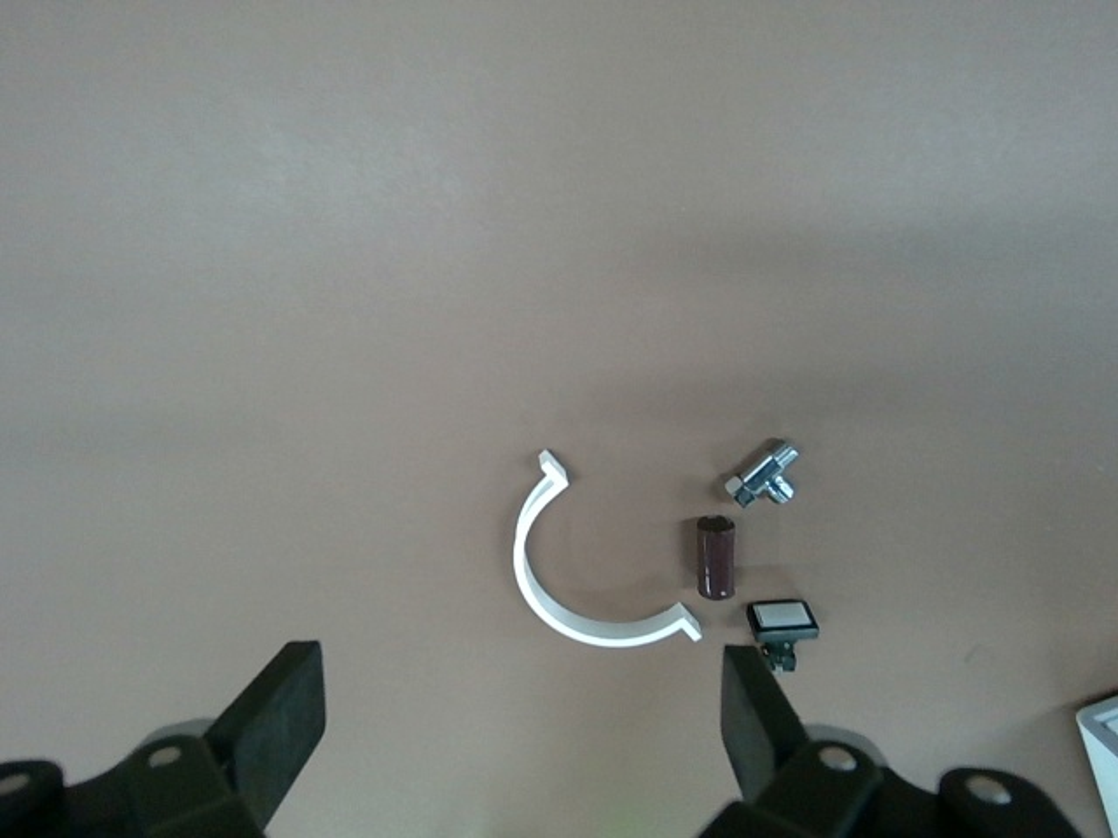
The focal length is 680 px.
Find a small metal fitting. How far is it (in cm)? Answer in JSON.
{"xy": [762, 479], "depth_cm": 51.3}
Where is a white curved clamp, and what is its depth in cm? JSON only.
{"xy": [619, 636], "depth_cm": 55.7}
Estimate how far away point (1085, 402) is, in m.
0.513
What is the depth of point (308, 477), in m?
0.534
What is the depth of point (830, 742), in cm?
11.0
